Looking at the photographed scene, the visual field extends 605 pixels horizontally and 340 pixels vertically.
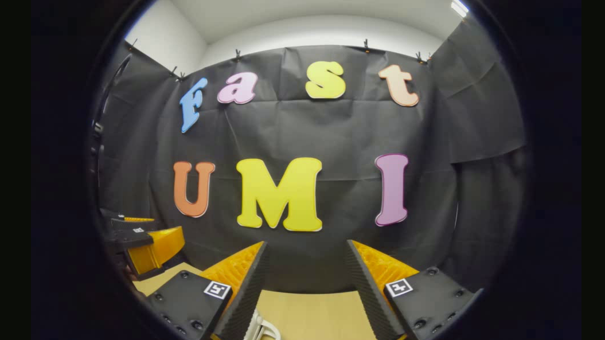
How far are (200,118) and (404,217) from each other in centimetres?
107.2

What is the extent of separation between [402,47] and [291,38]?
0.762 metres

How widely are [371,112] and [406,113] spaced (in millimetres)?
170

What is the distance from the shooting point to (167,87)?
0.777 meters

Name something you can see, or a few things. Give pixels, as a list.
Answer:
- suitcase handle (261,338)

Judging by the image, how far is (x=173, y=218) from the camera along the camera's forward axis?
0.778 meters

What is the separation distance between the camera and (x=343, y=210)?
2.273 ft

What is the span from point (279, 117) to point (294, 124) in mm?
75

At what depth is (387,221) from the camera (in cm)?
66.5

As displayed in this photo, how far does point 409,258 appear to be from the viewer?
0.647m

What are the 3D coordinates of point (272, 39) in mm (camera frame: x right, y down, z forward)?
(-213, -1066, 1029)

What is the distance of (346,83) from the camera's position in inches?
30.37

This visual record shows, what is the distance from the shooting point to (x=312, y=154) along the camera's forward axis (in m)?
0.734

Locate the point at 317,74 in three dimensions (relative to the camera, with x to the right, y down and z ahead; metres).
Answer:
(0.072, -0.510, 0.785)

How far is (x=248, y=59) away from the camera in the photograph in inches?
33.35
